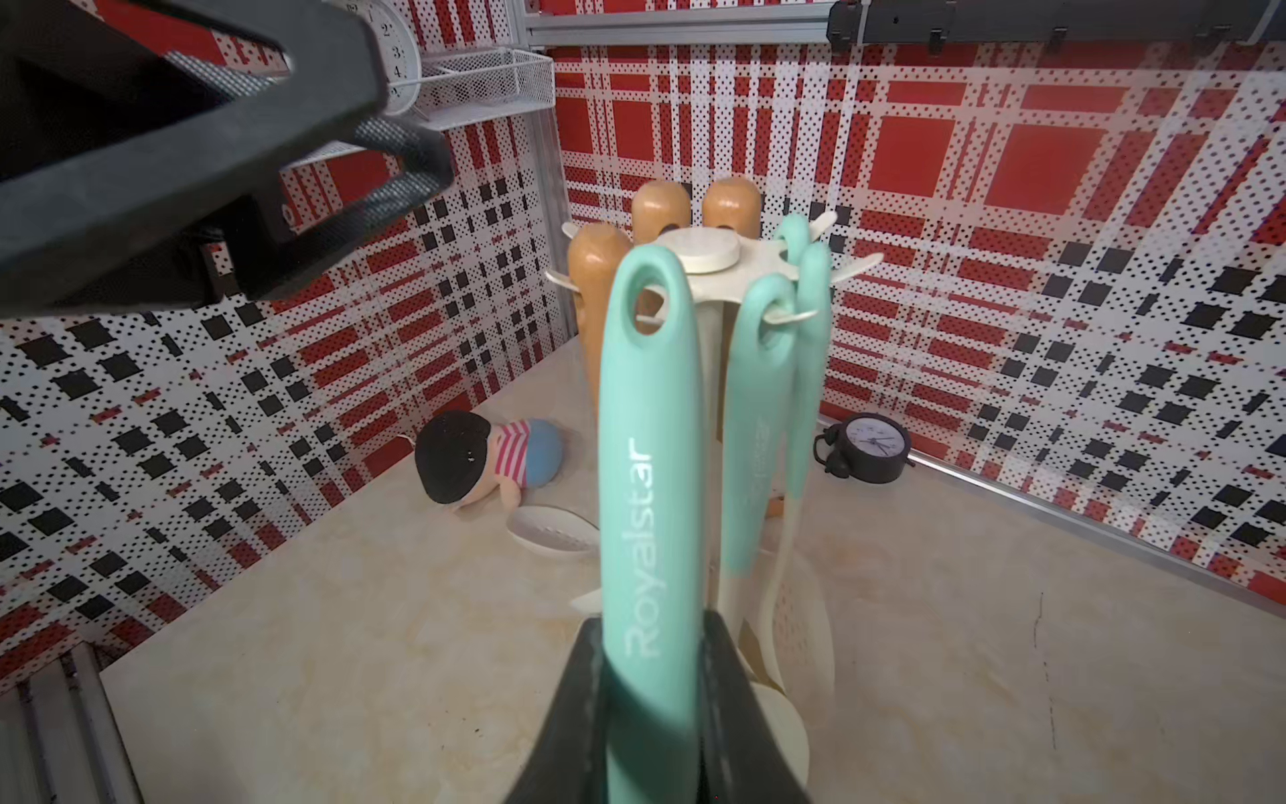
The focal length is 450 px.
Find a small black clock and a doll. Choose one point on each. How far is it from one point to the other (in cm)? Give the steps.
Small black clock: pixel (868, 439), depth ≈ 60.2 cm
Doll: pixel (475, 456), depth ≈ 55.2 cm
Difference across the image ≈ 50.6 cm
Depth difference = 60.2 - 55.2 = 5.0 cm
Straight-line distance = √(difference across the image² + depth difference²) = √(50.6² + 5.0²) = 50.8 cm
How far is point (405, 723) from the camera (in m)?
0.410
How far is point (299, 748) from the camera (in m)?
0.399
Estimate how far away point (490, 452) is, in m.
0.563
